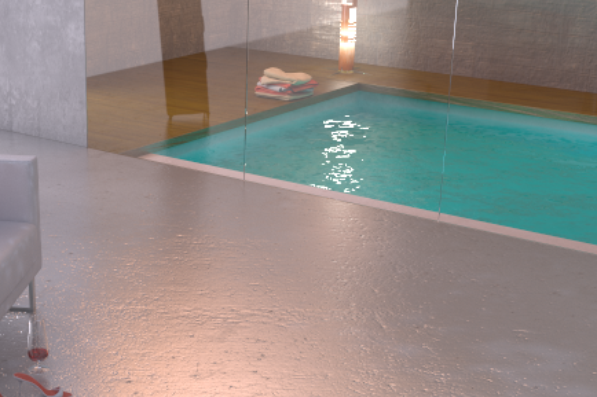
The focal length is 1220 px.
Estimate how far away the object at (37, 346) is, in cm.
505.7
